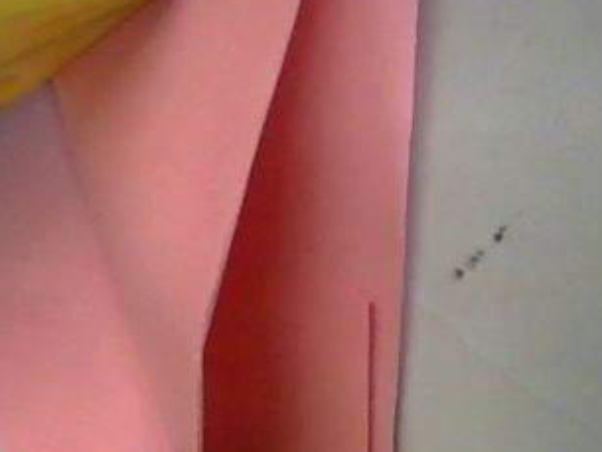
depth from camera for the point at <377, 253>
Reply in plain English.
The image puts the point at <377, 253> at a depth of 0.079 m.

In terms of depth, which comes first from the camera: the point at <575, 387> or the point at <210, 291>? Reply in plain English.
Between the point at <210, 291> and the point at <575, 387>, the nearer to the camera turns out to be the point at <575, 387>.

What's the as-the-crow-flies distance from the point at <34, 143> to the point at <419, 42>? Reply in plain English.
A straight line from the point at <34, 143> to the point at <419, 42> would be 0.064 m long.

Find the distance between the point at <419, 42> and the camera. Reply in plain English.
The point at <419, 42> appears at a camera distance of 0.074 m.

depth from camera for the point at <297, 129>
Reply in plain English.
By my estimate, the point at <297, 129> is 0.082 m from the camera.

